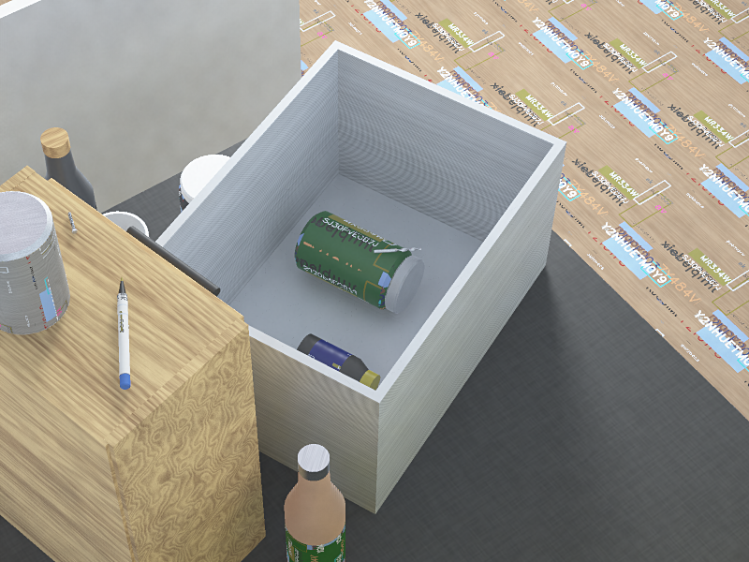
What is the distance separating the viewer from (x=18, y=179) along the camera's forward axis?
4.681 ft

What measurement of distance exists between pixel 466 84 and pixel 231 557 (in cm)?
172.6

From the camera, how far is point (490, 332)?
176.2 cm

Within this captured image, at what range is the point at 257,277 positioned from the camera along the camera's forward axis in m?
1.84

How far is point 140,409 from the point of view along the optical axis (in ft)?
4.19

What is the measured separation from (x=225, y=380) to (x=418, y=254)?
560mm

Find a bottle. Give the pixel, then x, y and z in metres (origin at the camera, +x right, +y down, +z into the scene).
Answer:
(315,511), at (-0.057, 0.220, 1.469)

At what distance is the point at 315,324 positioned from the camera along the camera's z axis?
5.913 feet

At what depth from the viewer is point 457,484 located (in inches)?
66.10

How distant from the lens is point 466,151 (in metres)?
1.78

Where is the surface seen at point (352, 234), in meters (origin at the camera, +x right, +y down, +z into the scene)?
(-0.026, -0.054, 1.788)

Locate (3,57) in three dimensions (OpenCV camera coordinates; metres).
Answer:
(-0.468, -0.282, 1.941)

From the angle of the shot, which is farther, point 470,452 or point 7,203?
point 470,452

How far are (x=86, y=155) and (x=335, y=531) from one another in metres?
0.87

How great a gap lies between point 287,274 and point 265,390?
0.28 m

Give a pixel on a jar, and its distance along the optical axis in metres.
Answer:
(358,263), 1.771 metres

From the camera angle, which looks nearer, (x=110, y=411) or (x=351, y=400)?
(x=110, y=411)

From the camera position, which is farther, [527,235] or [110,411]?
[527,235]

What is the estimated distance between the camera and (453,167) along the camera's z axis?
71.31 inches
